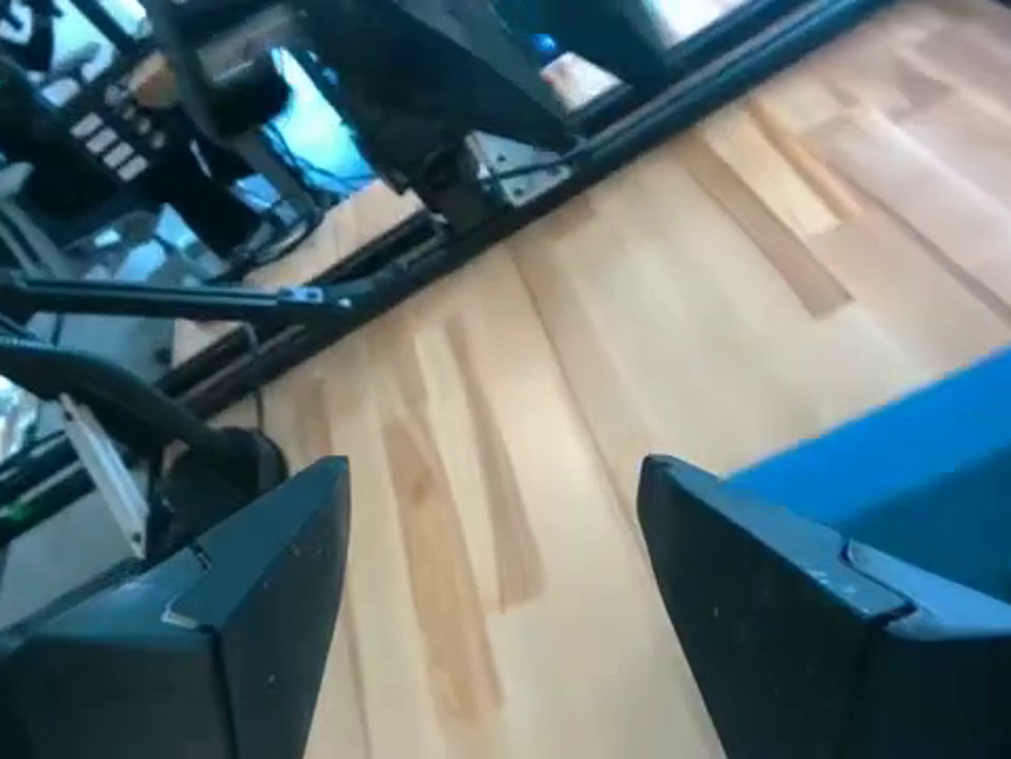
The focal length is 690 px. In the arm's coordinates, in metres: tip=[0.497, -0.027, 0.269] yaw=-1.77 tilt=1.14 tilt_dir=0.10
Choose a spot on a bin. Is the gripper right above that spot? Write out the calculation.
Bin: at (965, 464)
Going straight down, the gripper lands: below the picture
Error right in the picture ≈ 0.098 m
Error up in the picture ≈ 0.115 m
Picture right, in the arm's axes = (cos(yaw), sin(yaw)) = (cos(-1.77), sin(-1.77)) = (-0.198, -0.980)
Picture up, in the arm's axes = (-sin(yaw), cos(yaw)) = (0.980, -0.198)
Move = error right × picture right + error up × picture up = 0.098 × (-0.198, -0.980) + 0.115 × (0.980, -0.198) = (0.093, -0.119) m
Goal = tip + move = (0.497, -0.027) + (0.093, -0.119) = (0.590, -0.146) m
Length of the move = √(0.093² + (-0.119)²) = 0.151 m
Lined up (within 0.02 m)? 0.151 ≥ 0.02, so no
